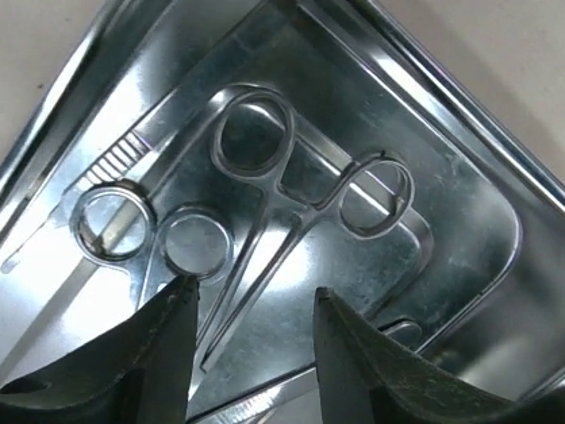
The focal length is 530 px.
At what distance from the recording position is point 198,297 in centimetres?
14.9

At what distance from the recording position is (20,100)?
0.150 m

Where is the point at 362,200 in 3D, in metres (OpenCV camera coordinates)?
(0.026, -0.004, 0.174)

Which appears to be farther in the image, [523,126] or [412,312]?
[412,312]

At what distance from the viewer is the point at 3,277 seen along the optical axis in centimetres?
17.1

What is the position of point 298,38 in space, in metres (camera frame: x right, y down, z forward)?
(0.004, -0.050, 0.152)

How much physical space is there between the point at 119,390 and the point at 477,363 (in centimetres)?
15.3

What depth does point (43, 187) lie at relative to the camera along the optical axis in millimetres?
161

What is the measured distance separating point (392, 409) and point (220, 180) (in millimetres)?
113

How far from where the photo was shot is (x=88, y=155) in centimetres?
15.9

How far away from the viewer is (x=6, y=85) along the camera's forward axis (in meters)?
0.149

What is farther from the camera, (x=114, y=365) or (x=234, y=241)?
(x=234, y=241)

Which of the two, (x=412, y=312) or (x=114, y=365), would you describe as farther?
(x=412, y=312)

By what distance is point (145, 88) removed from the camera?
0.502 feet

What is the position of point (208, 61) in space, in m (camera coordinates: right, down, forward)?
(-0.021, -0.043, 0.152)

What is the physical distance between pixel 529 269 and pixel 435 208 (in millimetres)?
38

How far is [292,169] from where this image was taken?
6.59 inches

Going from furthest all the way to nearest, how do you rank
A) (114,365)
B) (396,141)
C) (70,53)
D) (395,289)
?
(395,289)
(396,141)
(70,53)
(114,365)

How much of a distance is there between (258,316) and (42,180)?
3.37 inches

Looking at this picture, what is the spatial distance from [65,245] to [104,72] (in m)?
0.058

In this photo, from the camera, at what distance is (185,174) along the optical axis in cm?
16.4

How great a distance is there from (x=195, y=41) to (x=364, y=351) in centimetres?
10.0

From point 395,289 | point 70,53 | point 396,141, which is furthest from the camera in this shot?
point 395,289
